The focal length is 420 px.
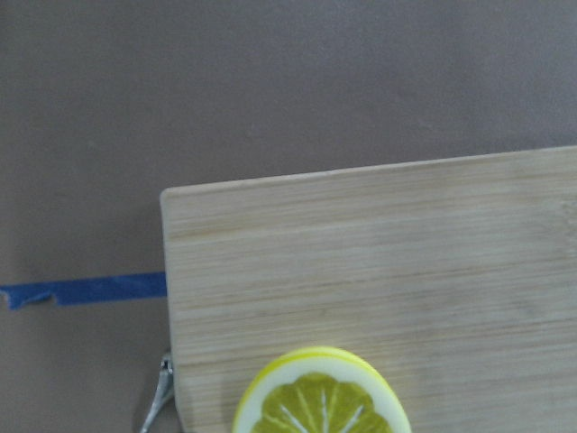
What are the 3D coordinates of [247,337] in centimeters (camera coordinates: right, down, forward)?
(-1.6, 4.5, 15.3)

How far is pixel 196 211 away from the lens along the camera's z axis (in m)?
0.157

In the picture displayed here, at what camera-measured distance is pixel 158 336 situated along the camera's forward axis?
0.557 feet

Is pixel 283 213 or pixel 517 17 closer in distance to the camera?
pixel 283 213

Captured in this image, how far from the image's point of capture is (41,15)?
0.180m

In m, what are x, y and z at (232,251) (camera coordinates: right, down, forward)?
(-0.021, 0.013, 0.156)

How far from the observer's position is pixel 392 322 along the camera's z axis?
0.508ft

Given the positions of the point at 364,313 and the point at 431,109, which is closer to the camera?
the point at 364,313

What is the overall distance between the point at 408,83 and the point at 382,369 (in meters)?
0.118

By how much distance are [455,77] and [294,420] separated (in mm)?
152

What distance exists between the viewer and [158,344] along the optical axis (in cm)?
17.0

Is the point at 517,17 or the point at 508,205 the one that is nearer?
the point at 508,205

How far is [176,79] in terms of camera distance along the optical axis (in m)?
0.179

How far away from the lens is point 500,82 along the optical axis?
18.1 cm

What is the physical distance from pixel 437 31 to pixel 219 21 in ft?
0.312

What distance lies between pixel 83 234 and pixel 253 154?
7.8 centimetres

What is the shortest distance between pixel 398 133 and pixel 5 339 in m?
0.184

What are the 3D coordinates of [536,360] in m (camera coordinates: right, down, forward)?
(0.093, 0.054, 0.156)

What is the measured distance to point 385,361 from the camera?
0.154 metres

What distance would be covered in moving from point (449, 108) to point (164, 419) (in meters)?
0.175

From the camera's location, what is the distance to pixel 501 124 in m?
0.179
